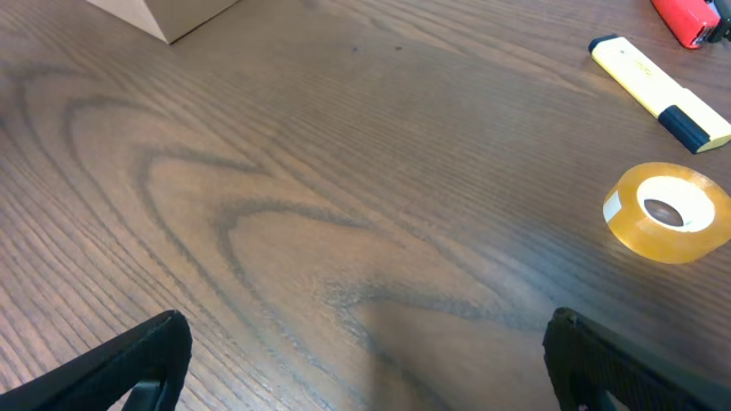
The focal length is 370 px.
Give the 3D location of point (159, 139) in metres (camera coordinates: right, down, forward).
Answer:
(-0.158, -0.050, 0.287)

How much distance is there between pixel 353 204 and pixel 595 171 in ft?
0.51

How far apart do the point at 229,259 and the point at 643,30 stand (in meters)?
0.37

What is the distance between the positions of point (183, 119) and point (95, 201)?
0.291 feet

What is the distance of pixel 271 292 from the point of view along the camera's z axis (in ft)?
0.69

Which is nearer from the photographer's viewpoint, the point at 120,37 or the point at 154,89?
the point at 154,89

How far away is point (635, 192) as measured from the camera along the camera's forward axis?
0.20 metres

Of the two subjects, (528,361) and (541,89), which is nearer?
(528,361)

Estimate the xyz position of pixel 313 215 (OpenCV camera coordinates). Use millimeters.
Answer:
(-31, 7, 235)

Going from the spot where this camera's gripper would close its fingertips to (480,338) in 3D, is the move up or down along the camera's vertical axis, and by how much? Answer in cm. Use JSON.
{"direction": "down", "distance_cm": 3.3}

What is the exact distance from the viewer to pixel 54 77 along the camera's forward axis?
349mm

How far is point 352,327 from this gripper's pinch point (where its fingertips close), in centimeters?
10.4

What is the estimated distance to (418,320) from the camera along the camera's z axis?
0.634 ft

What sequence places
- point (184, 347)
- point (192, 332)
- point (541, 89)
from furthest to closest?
point (541, 89) → point (192, 332) → point (184, 347)

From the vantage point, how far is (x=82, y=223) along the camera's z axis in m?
0.25

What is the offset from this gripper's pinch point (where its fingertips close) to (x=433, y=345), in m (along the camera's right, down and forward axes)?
(0.036, 0.036, 0.091)

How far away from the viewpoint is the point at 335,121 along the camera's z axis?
0.918 ft

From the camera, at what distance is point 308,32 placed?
1.142ft

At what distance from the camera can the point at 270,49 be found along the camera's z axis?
1.112ft

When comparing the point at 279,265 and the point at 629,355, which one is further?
the point at 279,265

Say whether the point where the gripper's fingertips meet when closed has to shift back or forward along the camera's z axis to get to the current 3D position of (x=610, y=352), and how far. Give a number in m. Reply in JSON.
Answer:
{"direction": "back", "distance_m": 0.023}

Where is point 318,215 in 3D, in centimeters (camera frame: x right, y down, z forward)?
(-2.8, 0.7, 23.5)

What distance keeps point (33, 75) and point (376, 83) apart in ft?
1.09

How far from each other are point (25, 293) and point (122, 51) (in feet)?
0.82

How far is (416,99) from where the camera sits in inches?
11.19

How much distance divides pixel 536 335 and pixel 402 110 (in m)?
0.18

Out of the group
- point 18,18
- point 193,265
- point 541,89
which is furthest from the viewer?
point 18,18
